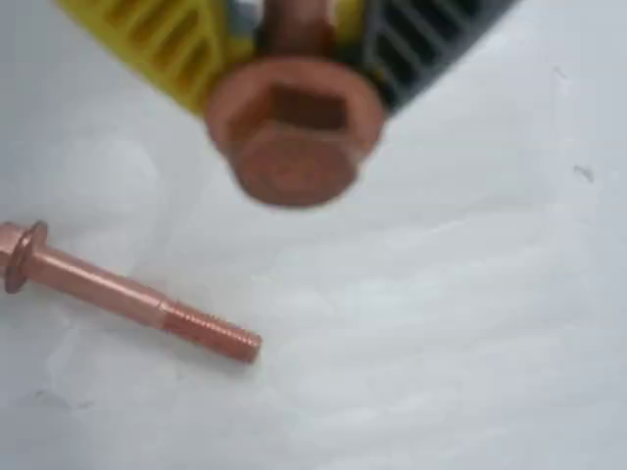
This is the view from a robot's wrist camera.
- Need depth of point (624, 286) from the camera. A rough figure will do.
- Its depth is about 9 inches.
